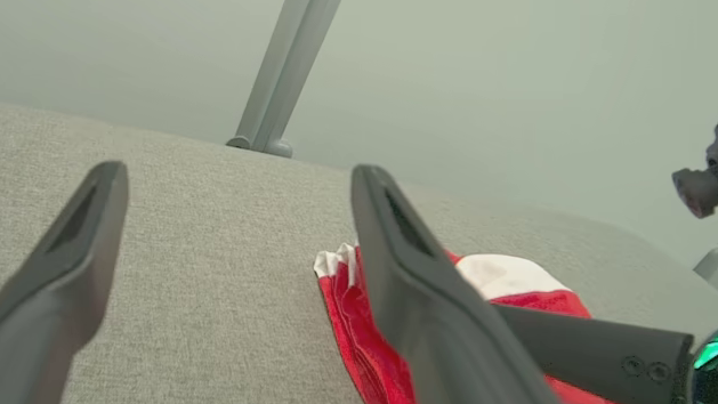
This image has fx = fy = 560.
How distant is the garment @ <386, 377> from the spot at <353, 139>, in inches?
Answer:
around 23.6in
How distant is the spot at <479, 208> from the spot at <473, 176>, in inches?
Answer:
around 16.0in
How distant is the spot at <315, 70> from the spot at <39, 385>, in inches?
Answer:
around 28.7in
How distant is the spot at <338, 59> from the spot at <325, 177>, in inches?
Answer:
around 12.6in
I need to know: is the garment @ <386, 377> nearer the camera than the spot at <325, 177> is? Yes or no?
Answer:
yes
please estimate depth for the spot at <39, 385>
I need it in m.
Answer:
around 0.062m
